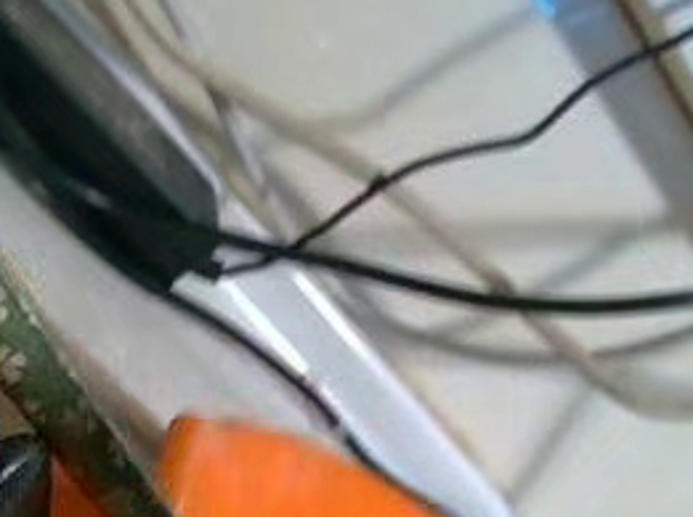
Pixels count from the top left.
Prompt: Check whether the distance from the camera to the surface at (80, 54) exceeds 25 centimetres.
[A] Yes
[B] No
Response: A

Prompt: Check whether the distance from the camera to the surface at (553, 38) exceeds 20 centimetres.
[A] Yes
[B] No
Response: A

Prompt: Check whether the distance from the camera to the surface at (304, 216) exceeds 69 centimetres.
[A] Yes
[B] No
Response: B

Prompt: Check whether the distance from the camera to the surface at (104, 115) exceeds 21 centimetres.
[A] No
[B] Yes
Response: B

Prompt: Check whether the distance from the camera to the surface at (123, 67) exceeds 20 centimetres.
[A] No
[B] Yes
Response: B

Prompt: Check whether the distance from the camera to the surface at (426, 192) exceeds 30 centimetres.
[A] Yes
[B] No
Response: A

